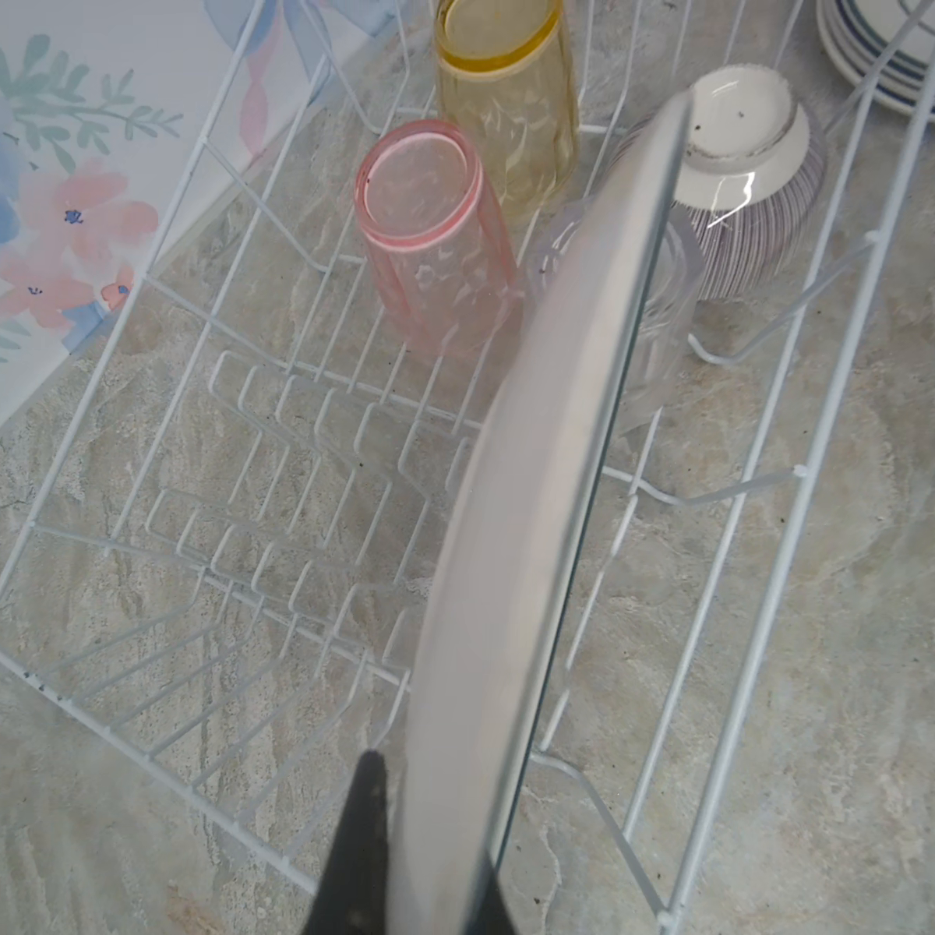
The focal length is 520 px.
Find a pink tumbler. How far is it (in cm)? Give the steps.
Location: (441, 258)
Opposite edges: (369, 262), (503, 220)
Size in the image = √((503 − 369)² + (262 − 220)²) = 140 px
True size ≈ 6.8 cm
Depth = focal length × true size ÷ size in the image = 520 × 6.8 ÷ 140 = 25.3 cm
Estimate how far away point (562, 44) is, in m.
0.26
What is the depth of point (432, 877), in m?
0.06
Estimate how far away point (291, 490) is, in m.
0.37
